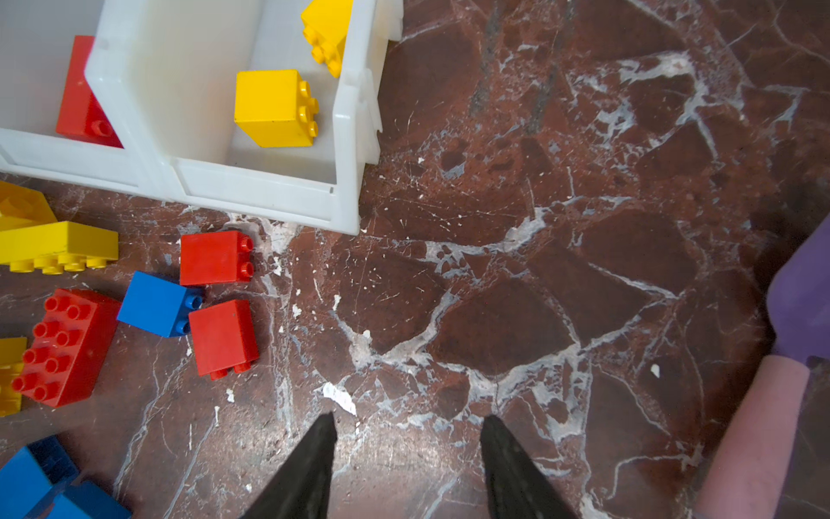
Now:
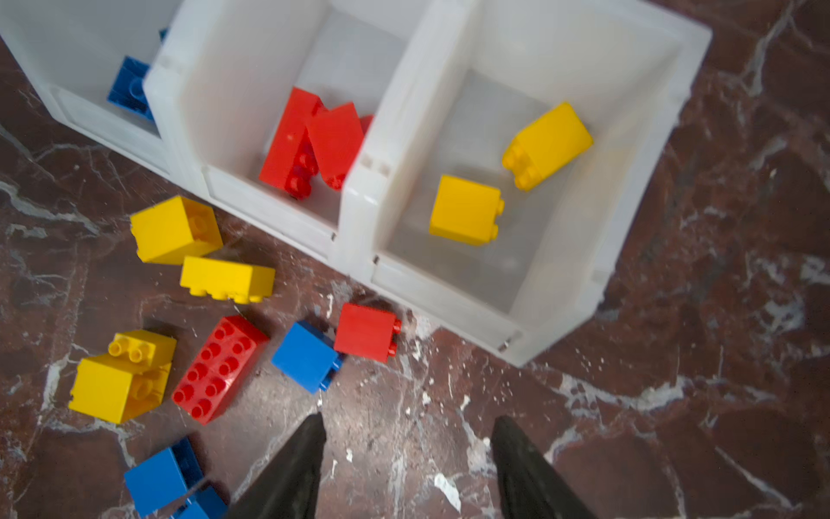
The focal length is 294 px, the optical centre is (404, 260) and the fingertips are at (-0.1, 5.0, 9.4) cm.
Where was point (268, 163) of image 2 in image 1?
[63, 114]
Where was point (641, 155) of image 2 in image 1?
out of view
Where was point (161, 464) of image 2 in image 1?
[17, 469]
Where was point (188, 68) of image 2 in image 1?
out of view
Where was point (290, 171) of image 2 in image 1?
[87, 114]
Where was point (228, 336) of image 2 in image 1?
[63, 304]
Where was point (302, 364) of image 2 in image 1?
[150, 311]
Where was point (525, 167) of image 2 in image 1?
[321, 45]
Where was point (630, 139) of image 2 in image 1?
out of view
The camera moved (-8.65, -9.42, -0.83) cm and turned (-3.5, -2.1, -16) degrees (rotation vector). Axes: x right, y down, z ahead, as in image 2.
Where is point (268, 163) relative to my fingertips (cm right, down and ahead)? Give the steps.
Match in image 1: (63, 114)
Lens distortion: small
With the camera's turn undone = (63, 114) rotated by (3.5, 2.1, 16) degrees = (129, 9)
Shift in y = 9 − 163 = -154 px
Pixels from centre = 9 − 260 = -251 px
Depth = (focal length × move down − pixels from centre × move ahead) ÷ shift = (294 × (-9.42) − (-251) × (-0.83)) ÷ (-154) = (-2769.48 − 208.33) ÷ (-154) = -2977.81 ÷ (-154) = 19.3 cm
Right of the camera ≈ -9.0 cm
Down from the camera ≈ -6.0 cm
From the fingertips = (right, down, depth) − fingertips = (-9.0, -6.0, 19.3) − (-0.1, 5.0, 9.4) = (-8.9, -11.0, 9.9) cm
Is that point where the fingertips would close? no
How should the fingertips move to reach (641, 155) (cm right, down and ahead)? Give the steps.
Match in image 1: out of view, so can't triangulate
Estimated depth ≈ 13.9 cm
Right of the camera ≈ 11.3 cm
Down from the camera ≈ -4.7 cm
From the fingertips = (right, down, depth) − fingertips = (11.3, -4.7, 13.9) − (-0.1, 5.0, 9.4) = (11.4, -9.7, 4.5) cm
Is that point where the fingertips would close? no
